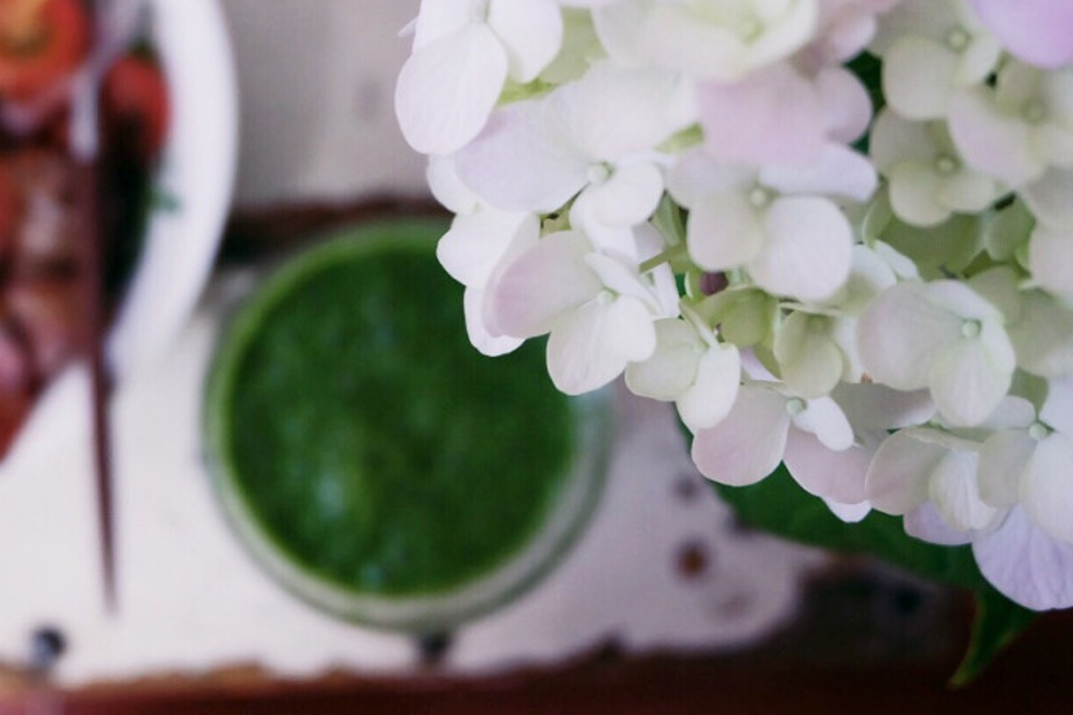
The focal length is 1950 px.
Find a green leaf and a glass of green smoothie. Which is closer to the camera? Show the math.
Green leaf: pixel (881, 545), depth ~ 28.8 cm
Glass of green smoothie: pixel (393, 439), depth ~ 39.8 cm
Depths: 28.8 < 39.8
Closer: green leaf
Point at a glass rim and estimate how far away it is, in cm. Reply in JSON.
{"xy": [396, 605], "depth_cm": 39.6}
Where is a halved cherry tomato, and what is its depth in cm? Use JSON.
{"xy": [20, 30], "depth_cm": 39.5}
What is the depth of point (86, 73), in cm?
39.7
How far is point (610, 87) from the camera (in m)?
0.223
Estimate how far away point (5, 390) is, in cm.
39.0
